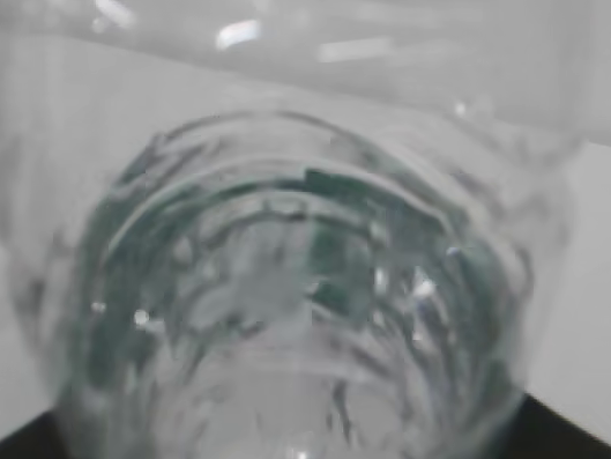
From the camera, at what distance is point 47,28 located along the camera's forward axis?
1.372 feet

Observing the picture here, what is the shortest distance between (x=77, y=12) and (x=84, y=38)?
0.019m

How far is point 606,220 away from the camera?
373 mm

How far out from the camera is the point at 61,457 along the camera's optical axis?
6.8 centimetres

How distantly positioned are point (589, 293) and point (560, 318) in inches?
1.18

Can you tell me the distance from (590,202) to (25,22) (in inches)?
16.83

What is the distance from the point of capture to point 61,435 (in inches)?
2.91

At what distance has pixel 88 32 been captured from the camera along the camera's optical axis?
41.2 cm

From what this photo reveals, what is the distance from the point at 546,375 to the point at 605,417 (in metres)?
0.029

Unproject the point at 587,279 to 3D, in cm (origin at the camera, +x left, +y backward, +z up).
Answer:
(-16.0, -32.9, -2.8)

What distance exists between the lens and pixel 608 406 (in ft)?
0.857

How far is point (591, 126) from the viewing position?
44.3cm

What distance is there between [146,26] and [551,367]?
336mm

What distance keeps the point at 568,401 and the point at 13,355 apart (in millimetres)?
261

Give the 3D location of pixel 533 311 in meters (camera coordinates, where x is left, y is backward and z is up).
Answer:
(-0.120, -0.304, -0.043)

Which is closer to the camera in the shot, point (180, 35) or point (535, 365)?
point (535, 365)

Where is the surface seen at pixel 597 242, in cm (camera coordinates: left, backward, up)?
(-18.0, -35.6, -0.8)

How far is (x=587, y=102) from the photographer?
1.415 ft

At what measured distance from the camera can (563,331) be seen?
0.972ft
